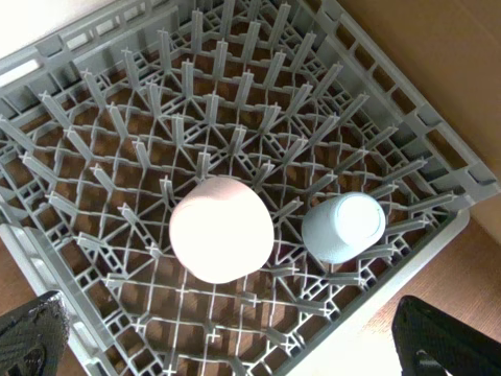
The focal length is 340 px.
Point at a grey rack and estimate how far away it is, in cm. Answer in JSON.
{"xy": [179, 92], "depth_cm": 49.2}
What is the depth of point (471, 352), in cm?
6.6
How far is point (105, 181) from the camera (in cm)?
41.4
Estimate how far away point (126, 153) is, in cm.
46.6
